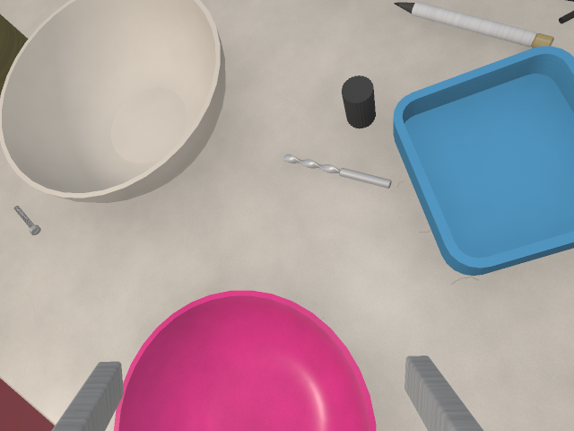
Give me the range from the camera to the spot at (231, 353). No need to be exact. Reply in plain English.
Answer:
Roughly 0.27 m.
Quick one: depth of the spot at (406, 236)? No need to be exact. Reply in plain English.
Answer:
Roughly 0.27 m.
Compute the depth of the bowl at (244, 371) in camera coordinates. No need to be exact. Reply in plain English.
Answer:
It's about 0.27 m away.
